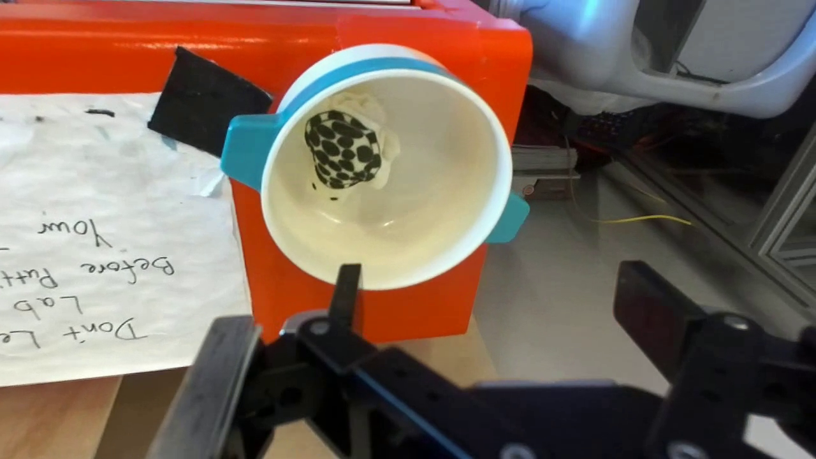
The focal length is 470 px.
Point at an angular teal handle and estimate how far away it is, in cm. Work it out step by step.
Position in the image: (253, 131)
Opposite edges: (236, 179), (260, 115)
Span in the image = sqrt((260 - 236)^2 + (179 - 115)^2) = 68 px
True span ≈ 3.2 cm
Depth = focal length * true span / span in the image = 470 * 3.2 / 68 = 22.1 cm
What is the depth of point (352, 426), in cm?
9.8
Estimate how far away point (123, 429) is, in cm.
39.7
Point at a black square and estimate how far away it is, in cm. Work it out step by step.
Position in the image: (208, 94)
Opposite edges: (191, 145), (227, 70)
Span in the image = sqrt((227 - 191)^2 + (145 - 70)^2) = 83 px
True span ≈ 4.6 cm
Depth = focal length * true span / span in the image = 470 * 4.6 / 83 = 26.0 cm
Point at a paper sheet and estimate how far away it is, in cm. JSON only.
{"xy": [123, 275], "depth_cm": 29.7}
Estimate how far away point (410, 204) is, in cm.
28.4
